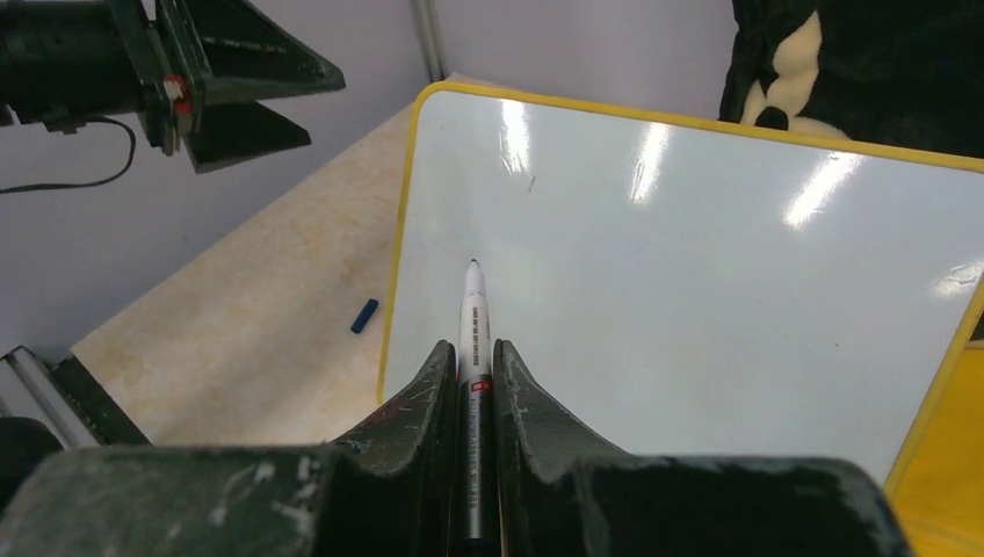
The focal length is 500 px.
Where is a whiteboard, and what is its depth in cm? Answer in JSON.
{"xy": [732, 275], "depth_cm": 29.1}
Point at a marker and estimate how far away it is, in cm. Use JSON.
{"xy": [476, 482], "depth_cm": 9.3}
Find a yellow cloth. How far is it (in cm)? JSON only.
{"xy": [938, 501], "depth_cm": 31.9}
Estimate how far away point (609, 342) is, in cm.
33.1
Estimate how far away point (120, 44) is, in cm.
25.4
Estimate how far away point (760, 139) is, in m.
0.27
